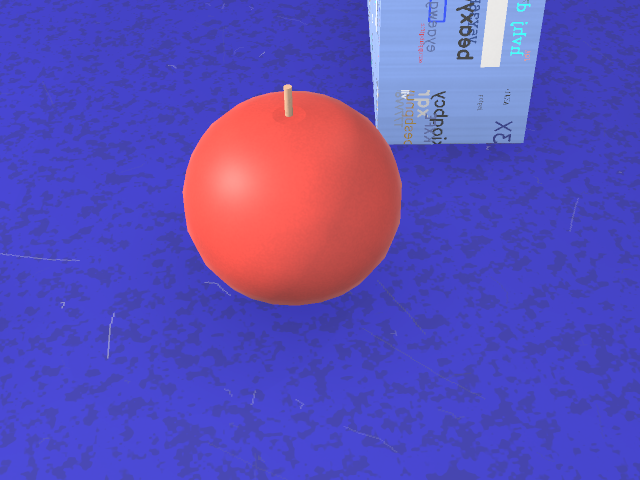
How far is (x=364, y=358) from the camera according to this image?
30.4cm

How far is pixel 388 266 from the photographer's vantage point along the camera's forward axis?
1.103 feet

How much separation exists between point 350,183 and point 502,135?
0.414 ft

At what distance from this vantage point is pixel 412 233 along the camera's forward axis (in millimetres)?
349

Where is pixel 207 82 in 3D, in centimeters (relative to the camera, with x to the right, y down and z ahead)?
(-5.2, -7.2, 42.9)

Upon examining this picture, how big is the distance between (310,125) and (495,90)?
0.375ft

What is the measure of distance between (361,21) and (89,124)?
149 mm

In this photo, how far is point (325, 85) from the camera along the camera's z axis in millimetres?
426

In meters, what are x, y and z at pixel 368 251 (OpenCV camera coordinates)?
(0.015, 0.004, 0.293)

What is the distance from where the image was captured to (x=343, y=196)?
0.28 meters

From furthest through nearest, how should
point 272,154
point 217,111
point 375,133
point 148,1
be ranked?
1. point 148,1
2. point 217,111
3. point 375,133
4. point 272,154

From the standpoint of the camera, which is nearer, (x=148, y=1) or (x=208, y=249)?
(x=208, y=249)

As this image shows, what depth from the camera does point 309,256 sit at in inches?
11.14

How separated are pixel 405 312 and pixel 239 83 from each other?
160mm

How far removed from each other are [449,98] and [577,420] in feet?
0.48

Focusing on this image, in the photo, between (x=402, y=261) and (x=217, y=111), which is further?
(x=217, y=111)

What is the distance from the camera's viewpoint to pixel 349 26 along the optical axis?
1.526 ft

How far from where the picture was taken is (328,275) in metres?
0.29

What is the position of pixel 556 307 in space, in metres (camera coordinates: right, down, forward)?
(0.081, 0.023, 0.320)

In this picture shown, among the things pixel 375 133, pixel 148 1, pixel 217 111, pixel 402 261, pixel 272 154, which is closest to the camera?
pixel 272 154

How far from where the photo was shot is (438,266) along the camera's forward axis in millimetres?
336

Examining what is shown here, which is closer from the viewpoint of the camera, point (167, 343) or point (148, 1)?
point (167, 343)

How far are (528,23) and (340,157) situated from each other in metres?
0.12
